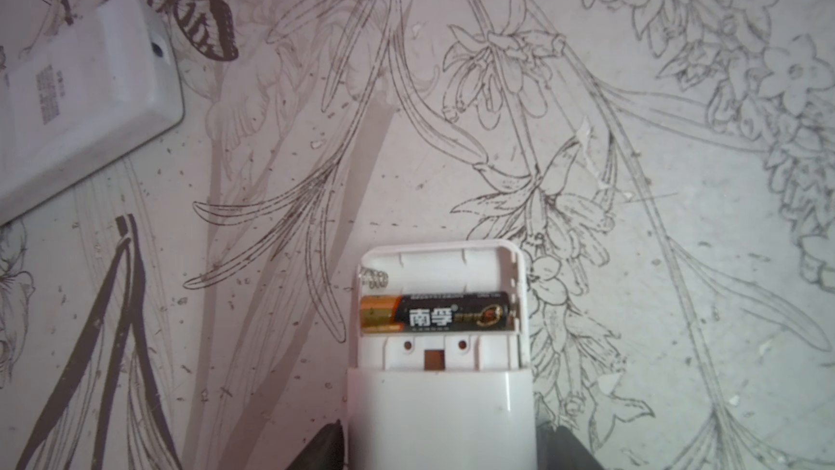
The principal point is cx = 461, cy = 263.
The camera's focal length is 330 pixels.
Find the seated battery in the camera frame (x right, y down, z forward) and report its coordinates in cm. -0.2, 1.4, 9.2
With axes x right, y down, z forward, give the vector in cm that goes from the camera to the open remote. -0.1, 3.4, 8.8
